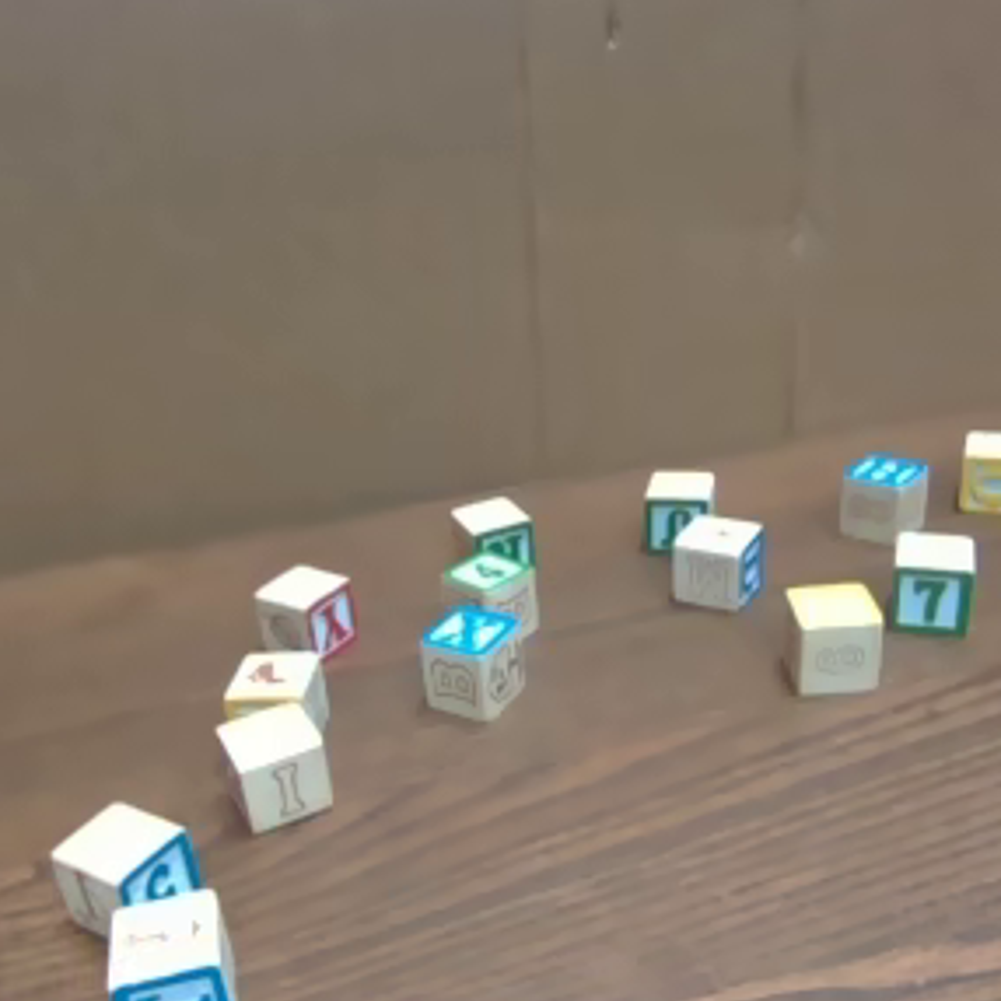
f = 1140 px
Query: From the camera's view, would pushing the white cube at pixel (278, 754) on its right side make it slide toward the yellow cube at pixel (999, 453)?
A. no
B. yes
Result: A. no
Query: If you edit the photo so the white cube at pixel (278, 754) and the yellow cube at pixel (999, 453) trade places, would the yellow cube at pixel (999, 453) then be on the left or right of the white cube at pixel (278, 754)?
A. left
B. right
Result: A. left
